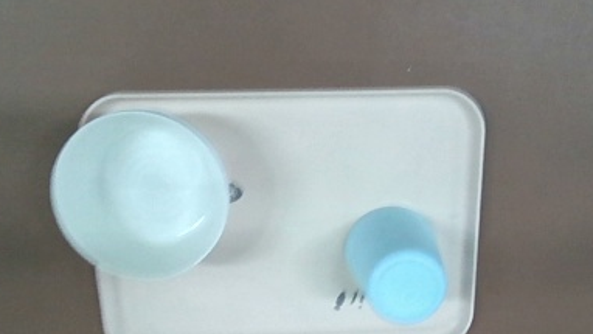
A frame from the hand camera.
1. In terms of width, is the light blue cup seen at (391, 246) smaller than 50 mm? Answer yes or no.
No.
2. Does the white bowl seen at (140, 182) measure less than 200 mm in width? Answer yes or no.
Yes.
3. To get the light blue cup over to the white bowl seen at (140, 182), would it have to go right or left in the image?
left
4. Assuming the white bowl seen at (140, 182) stays put, should the light blue cup be carried down or up in the picture to reach it?
up
